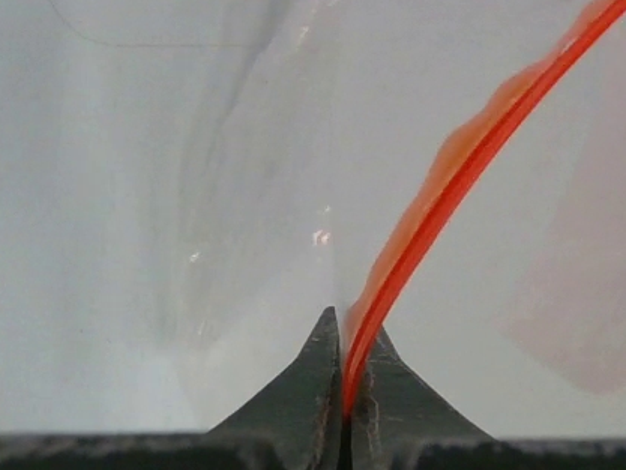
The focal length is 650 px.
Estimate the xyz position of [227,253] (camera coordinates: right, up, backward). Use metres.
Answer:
(-0.045, -0.010, -0.345)

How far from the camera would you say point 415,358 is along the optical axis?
0.335 metres

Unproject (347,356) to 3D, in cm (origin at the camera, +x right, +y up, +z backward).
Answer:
(0.6, -2.1, -11.1)

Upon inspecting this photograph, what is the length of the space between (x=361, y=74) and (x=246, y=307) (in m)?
0.135

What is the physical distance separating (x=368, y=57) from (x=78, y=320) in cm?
20.9

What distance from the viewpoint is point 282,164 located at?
1.112 ft

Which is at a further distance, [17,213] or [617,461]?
[17,213]

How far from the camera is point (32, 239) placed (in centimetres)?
35.9

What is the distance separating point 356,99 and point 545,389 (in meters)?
0.179

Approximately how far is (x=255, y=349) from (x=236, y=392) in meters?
0.026

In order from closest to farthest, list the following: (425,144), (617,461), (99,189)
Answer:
1. (617,461)
2. (425,144)
3. (99,189)

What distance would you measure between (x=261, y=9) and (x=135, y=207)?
12.3 cm

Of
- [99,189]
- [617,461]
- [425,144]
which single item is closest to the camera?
[617,461]

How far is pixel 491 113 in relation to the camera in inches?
12.72

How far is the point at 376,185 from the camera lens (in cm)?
33.3

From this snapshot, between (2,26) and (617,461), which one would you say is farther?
(2,26)

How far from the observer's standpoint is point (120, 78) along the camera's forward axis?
0.348 metres

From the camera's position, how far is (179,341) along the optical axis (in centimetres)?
35.1

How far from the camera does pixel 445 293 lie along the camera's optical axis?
331mm

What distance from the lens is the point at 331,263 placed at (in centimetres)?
33.8

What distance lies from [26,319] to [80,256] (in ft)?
0.154

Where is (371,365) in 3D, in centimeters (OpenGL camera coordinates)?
(1.0, -2.2, -10.6)

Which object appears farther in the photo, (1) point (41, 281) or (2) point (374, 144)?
(1) point (41, 281)
